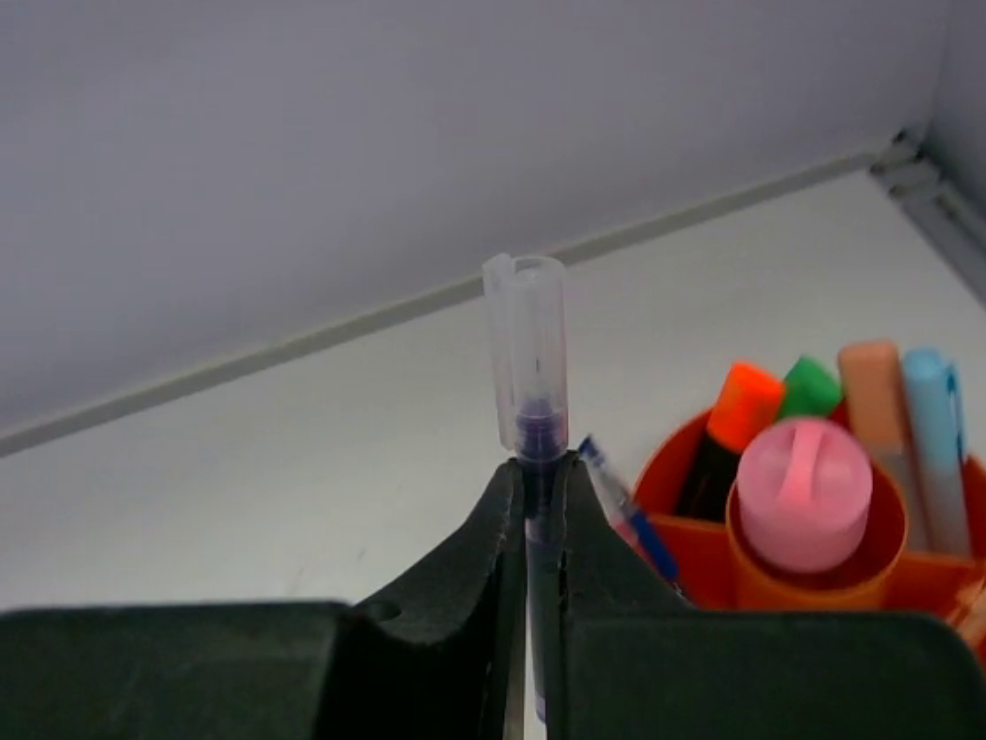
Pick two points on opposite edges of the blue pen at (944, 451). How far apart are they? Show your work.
True span ≈ 1.7 cm
Opposite edges: (917, 456), (964, 448)
Span in pixels = √((964 - 917)² + (456 - 448)²) = 48 px
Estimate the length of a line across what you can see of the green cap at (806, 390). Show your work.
True span ≈ 2.1 cm
Opposite edges: (786, 386), (840, 398)
Span in pixels = √((840 - 786)² + (398 - 386)²) = 55 px
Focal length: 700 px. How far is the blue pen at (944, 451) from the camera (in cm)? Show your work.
Distance from the camera = focal length · true span / span in pixels = 700 · 1.7 / 48 = 24.8 cm
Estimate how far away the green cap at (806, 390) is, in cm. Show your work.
Distance from the camera = focal length · true span / span in pixels = 700 · 2.1 / 55 = 26.7 cm
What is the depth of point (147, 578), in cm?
44.2
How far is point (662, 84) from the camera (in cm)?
48.0
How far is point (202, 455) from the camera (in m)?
0.50
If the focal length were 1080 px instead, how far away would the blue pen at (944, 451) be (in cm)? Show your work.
Distance from the camera = focal length · true span / span in pixels = 1080 · 1.7 / 48 = 38.2 cm
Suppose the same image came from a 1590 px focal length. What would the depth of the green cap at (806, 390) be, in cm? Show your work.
Distance from the camera = focal length · true span / span in pixels = 1590 · 2.1 / 55 = 60.7 cm
